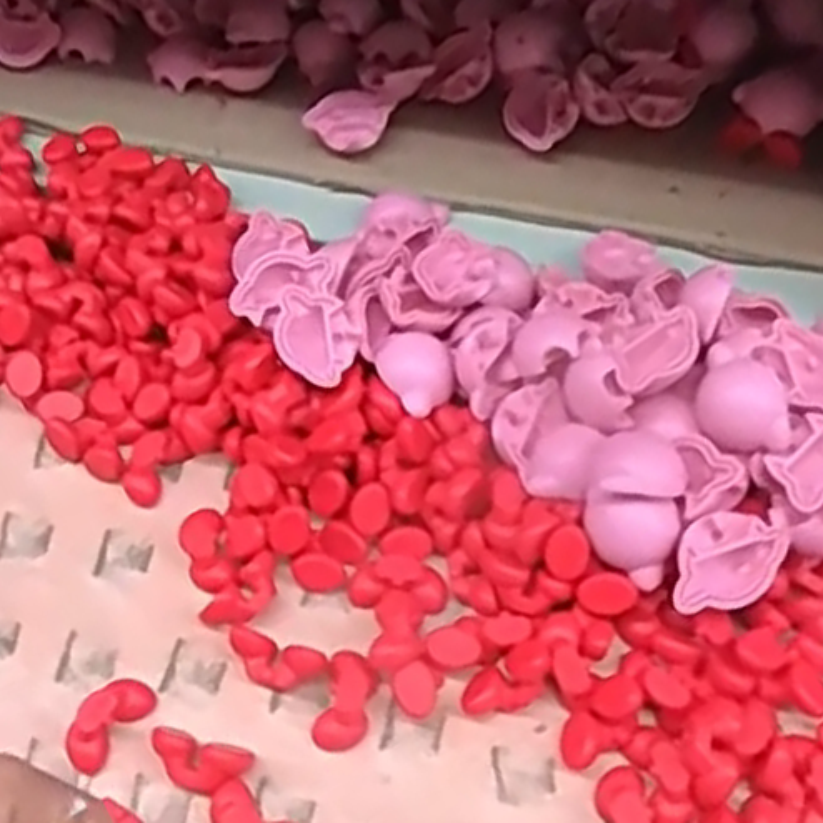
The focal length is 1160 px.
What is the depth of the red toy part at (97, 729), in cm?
36.0
